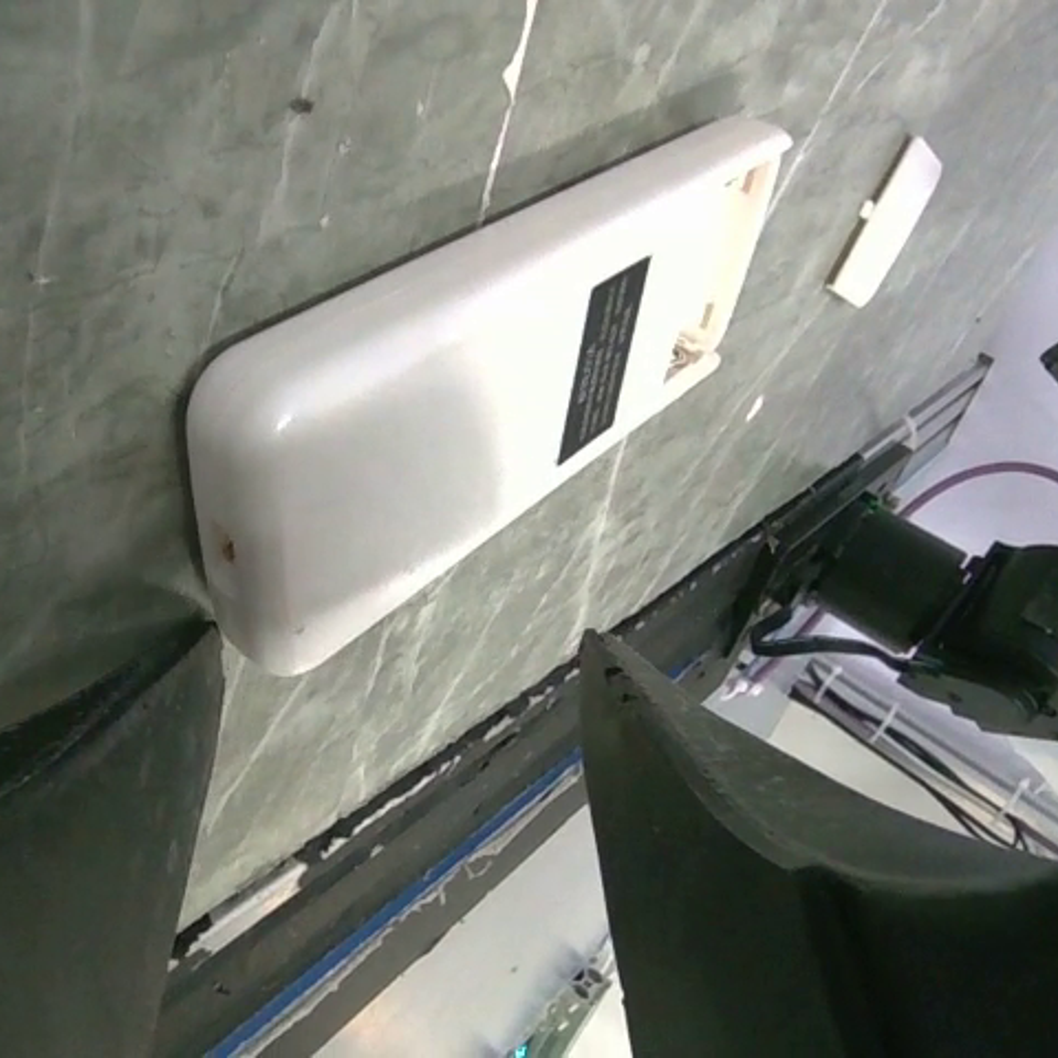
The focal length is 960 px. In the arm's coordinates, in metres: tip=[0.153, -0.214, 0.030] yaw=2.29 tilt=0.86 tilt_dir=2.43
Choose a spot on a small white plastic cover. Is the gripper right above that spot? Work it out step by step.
Small white plastic cover: at (889, 214)
Going straight down, the gripper lands at: (372, 628)
Error right in the image ≈ 0.232 m
Error up in the image ≈ -0.018 m, after correcting for the viewing angle (in raw pixels, the point is above the landing spot)
Image right, in the arm's axes = (cos(yaw), sin(yaw)) = (cos(2.29), sin(2.29)) = (-0.659, 0.752)
Image up, in the arm's axes = (-sin(yaw), cos(yaw)) = (-0.752, -0.659)
Move = error right × image right + error up × image up = 0.232 × (-0.659, 0.752) + (-0.018) × (-0.752, -0.659) = (-0.139, 0.186) m
Goal = tip + move = (0.153, -0.214) + (-0.139, 0.186) = (0.014, -0.028) m
Length of the move = √((-0.139)² + 0.186²) = 0.232 m
Lined up (within 0.02 m)? 0.232 ≥ 0.02, so no
